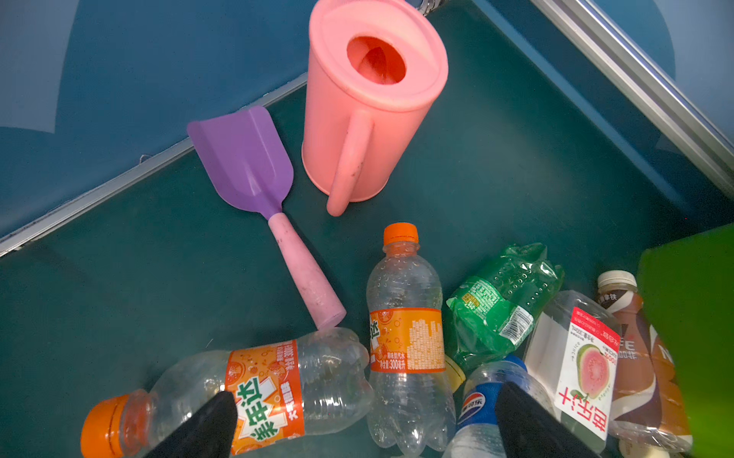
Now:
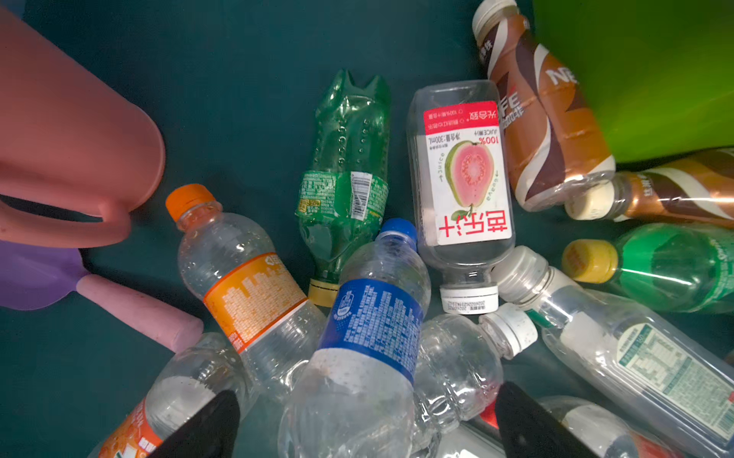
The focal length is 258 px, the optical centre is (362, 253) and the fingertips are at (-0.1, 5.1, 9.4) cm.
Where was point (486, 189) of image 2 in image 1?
[600, 390]
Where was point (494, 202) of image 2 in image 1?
[602, 404]
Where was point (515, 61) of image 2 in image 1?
[635, 322]
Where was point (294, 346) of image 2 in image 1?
[428, 401]
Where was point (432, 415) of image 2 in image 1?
out of view
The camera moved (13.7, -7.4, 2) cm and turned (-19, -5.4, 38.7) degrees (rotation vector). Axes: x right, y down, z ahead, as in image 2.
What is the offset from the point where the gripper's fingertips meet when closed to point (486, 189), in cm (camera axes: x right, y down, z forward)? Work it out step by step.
Match in image 1: (600, 390)
Lens distortion: small
Corrected for the turn = (600, 390) rotated by (19, 5.4, -38.7) degrees = (654, 113)
Disparity in x = 654 − 486 = 168 px
Pixels from centre = 654 − 362 = 292 px
Depth = (focal length × move right − pixels from centre × move ahead) ÷ disparity = (258 × 13.7 − 292 × 2) ÷ 168 = (3534.6 − 584) ÷ 168 = 2950.6 ÷ 168 = 17.6 cm
Right of the camera ≈ 8.5 cm
Down from the camera ≈ -4.1 cm
Offset = (right, down, depth) − fingertips = (8.5, -4.1, 17.6) − (-0.1, 5.1, 9.4) = (8.6, -9.2, 8.2) cm
Would closing now pinch that exact spot? no
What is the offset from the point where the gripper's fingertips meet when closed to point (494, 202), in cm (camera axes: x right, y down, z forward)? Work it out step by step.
Match in image 1: (602, 404)
Lens distortion: small
Corrected for the turn = (602, 404) rotated by (19, 5.4, -38.7) degrees = (661, 124)
Disparity in x = 661 − 494 = 167 px
Pixels from centre = 661 − 362 = 299 px
Depth = (focal length × move right − pixels from centre × move ahead) ÷ disparity = (258 × 13.7 − 299 × 2) ÷ 167 = (3534.6 − 598) ÷ 167 = 2936.6 ÷ 167 = 17.6 cm
Right of the camera ≈ 9.1 cm
Down from the camera ≈ -3.3 cm
Offset = (right, down, depth) − fingertips = (9.1, -3.3, 17.6) − (-0.1, 5.1, 9.4) = (9.2, -8.4, 8.2) cm
Would closing now pinch that exact spot? no
